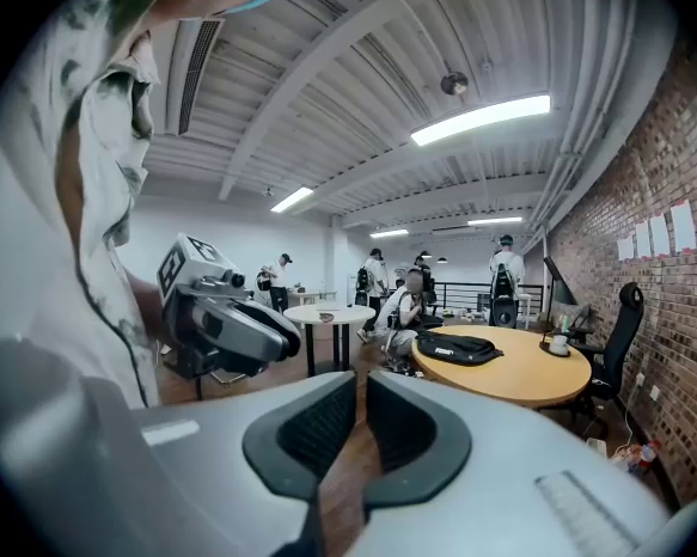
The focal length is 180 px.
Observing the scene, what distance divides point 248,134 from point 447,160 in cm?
285.4

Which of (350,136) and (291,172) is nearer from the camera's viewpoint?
(350,136)

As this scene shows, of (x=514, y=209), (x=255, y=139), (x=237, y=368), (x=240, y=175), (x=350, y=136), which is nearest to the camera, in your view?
(x=237, y=368)

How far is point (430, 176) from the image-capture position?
2899 millimetres

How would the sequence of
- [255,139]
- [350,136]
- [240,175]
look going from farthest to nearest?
[240,175]
[350,136]
[255,139]

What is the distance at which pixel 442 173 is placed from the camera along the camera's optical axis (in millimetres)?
2773

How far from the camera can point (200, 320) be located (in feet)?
0.477

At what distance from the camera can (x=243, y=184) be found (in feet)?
10.566

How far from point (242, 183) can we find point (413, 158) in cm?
321.0

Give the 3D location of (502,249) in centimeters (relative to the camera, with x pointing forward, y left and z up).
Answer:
(211.9, -226.5, 44.7)

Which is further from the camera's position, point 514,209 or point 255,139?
point 514,209

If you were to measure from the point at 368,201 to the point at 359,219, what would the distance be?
62.2 centimetres

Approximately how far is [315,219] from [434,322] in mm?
4029

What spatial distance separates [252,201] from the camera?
3.597 meters

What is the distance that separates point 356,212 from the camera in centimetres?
481.1

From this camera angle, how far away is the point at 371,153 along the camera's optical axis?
2409 millimetres

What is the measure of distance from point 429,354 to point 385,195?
3869 millimetres

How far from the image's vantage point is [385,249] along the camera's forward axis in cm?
562.0

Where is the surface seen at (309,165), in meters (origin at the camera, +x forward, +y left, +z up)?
(2.744, 0.684, 1.892)

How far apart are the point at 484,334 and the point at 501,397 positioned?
75.7cm

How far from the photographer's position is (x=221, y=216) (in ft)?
10.402

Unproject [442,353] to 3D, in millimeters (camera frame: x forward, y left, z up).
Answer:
(727, -430, -345)
